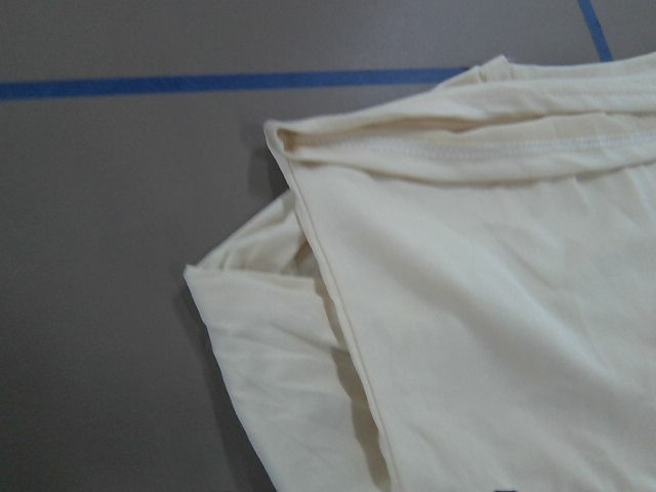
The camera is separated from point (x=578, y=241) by 252 mm.
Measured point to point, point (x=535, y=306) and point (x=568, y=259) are 34 mm apart.
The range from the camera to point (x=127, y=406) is 200 mm.
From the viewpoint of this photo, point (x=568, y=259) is 248 mm away.
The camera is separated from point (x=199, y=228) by 226 mm.
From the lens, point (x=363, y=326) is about 216 mm away.
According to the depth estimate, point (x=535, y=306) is 237 mm from the camera.
